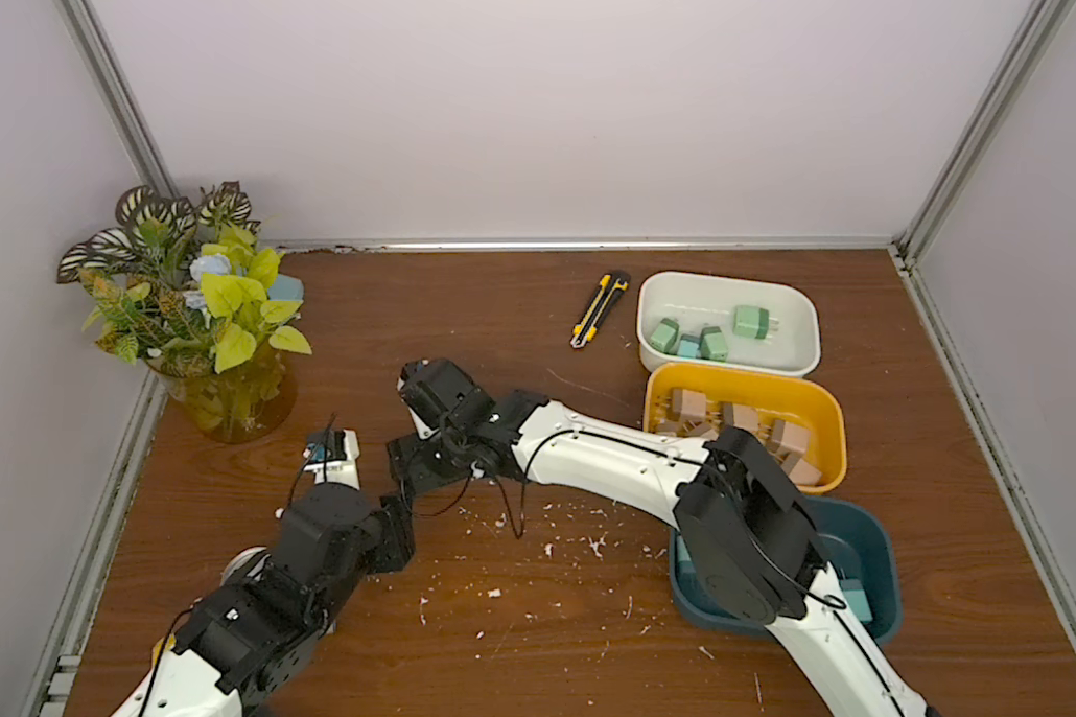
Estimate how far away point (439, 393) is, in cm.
74.7
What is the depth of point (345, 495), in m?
0.633
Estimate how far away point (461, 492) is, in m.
0.744
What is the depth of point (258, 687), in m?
0.558
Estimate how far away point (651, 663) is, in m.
0.830
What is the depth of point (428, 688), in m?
0.813
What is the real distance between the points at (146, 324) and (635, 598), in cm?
64.9
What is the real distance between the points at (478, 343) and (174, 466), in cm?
43.7
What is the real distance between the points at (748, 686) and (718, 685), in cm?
3.2
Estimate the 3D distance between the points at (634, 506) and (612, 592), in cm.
29.1
